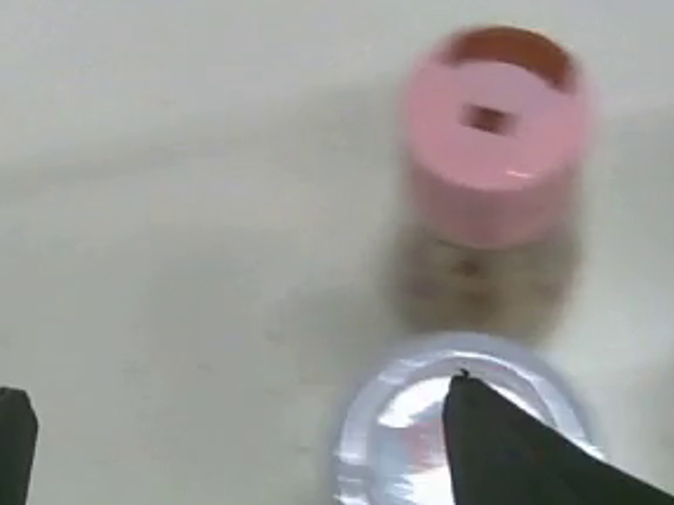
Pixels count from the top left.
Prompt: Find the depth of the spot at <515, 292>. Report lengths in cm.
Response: 27.3 cm

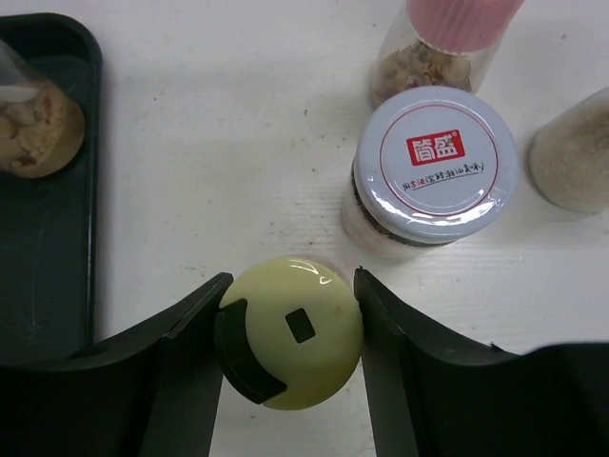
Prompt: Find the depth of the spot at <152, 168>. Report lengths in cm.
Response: 24.4 cm

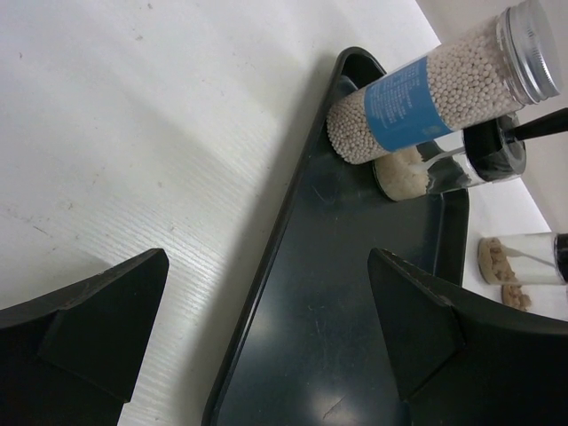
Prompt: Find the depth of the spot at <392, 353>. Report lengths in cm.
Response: 11.9 cm

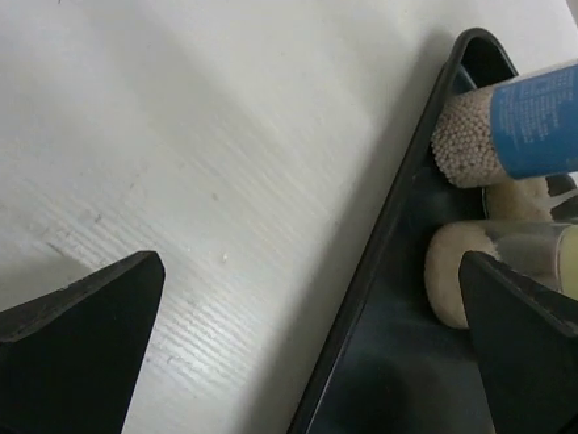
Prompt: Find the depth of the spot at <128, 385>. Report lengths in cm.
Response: 13.3 cm

